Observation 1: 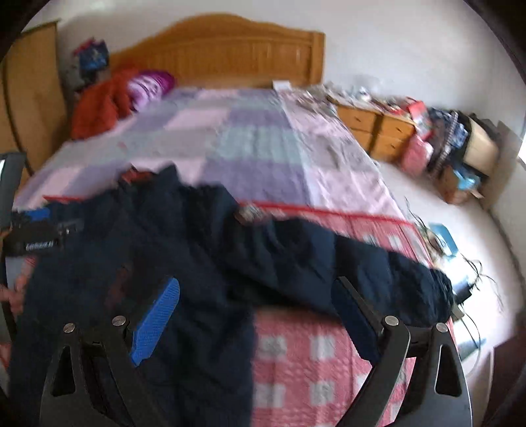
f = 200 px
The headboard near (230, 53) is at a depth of 1.244 meters.
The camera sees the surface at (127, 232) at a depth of 0.362 meters.
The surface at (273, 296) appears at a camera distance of 0.306 meters.
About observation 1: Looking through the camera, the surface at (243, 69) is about 1.365 meters away.
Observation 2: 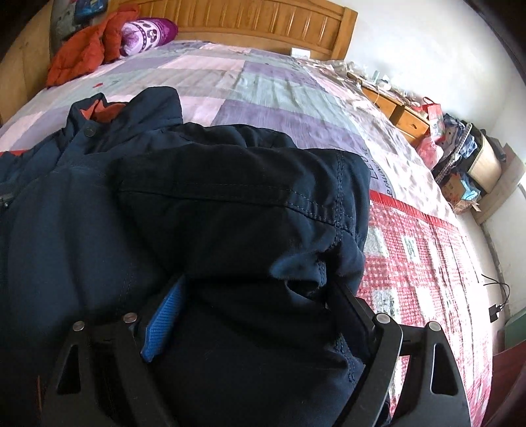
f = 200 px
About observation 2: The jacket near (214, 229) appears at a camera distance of 0.096 meters.
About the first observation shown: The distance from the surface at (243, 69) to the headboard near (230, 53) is 0.197 meters.
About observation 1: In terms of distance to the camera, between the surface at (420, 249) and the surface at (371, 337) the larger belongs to the surface at (420, 249).
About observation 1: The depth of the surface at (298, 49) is 1.207 meters.
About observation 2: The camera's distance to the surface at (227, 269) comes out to 0.091 meters.
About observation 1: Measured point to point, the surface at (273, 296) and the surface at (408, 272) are 0.300 meters apart.
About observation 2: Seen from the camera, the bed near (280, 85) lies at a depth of 0.498 meters.
